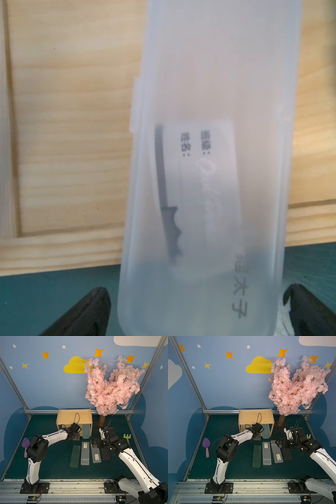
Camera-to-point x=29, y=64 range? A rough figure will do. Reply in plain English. 134mm, roughly.
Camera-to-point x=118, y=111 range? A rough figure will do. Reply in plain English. 122mm, roughly.
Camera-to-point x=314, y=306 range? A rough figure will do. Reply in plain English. 60mm, roughly.
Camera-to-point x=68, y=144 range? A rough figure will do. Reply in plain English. 126mm, roughly.
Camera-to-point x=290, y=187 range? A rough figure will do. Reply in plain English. 93mm, roughly.
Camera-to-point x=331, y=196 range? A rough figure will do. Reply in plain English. 88mm, roughly.
